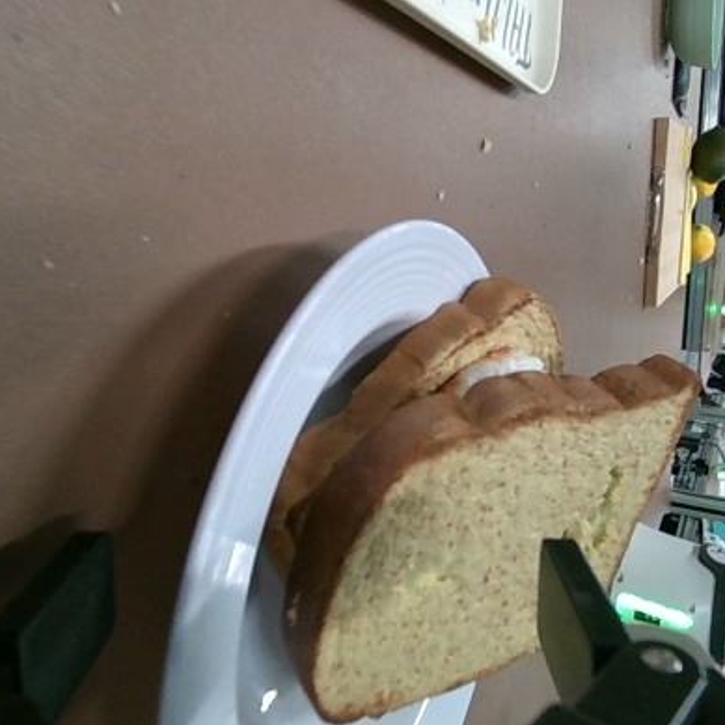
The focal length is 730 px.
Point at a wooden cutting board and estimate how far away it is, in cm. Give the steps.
Position in the image: (671, 213)
Opposite edges: (664, 300), (675, 119)
Apparent size = √((675 - 664)² + (300 - 119)²) = 181 px
Real size ≈ 24.6 cm
Depth = focal length × real size / apparent size = 730 × 24.6 / 181 = 99.2 cm
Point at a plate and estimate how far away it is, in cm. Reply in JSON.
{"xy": [232, 690], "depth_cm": 15.8}
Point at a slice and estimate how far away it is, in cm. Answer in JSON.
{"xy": [410, 601], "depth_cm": 20.1}
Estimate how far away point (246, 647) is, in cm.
19.4
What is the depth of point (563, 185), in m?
0.514
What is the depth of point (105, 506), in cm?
16.1
